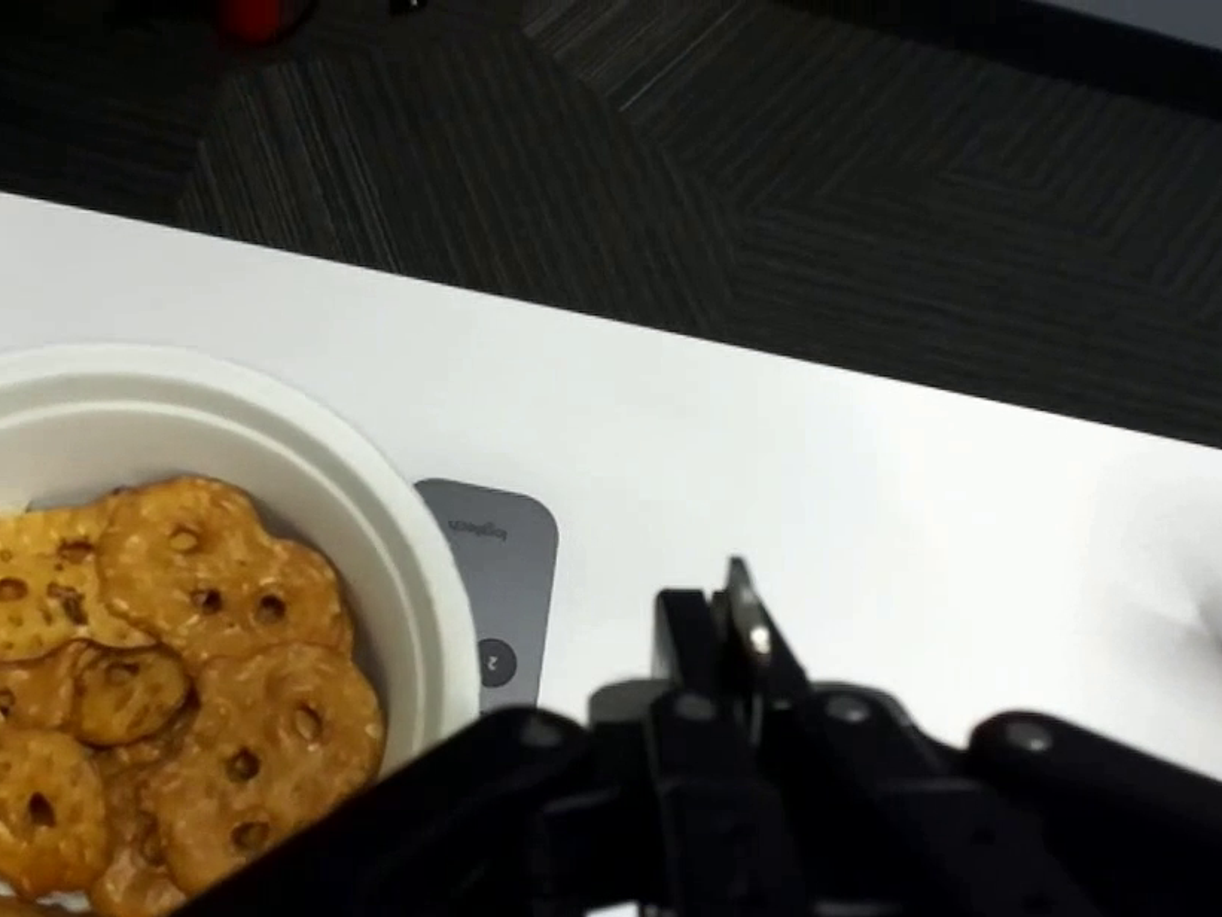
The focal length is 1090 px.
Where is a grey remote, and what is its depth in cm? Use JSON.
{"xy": [499, 526], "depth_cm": 30.1}
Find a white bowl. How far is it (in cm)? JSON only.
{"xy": [42, 426], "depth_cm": 24.6}
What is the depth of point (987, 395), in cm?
128.8
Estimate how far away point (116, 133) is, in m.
1.221
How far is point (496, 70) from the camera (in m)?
1.333
